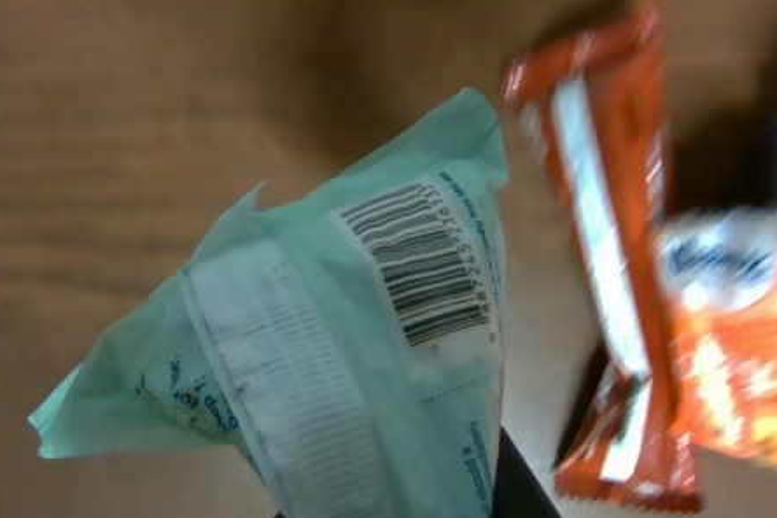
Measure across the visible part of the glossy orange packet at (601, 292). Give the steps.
Actual span ~ 16.8 cm
Opposite edges: (581, 32), (619, 503)
Span in the image = sqrt((619 - 581)**2 + (503 - 32)**2) = 473 px
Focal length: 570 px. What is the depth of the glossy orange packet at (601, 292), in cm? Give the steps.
Distance from the camera = focal length * actual span / span in the image = 570 * 16.8 / 473 = 20.2 cm
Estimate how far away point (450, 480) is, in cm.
6.7
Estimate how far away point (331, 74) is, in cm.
20.0
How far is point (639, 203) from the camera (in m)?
0.180
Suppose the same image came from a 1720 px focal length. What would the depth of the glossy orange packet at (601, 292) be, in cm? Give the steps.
Distance from the camera = focal length * actual span / span in the image = 1720 * 16.8 / 473 = 61.1 cm
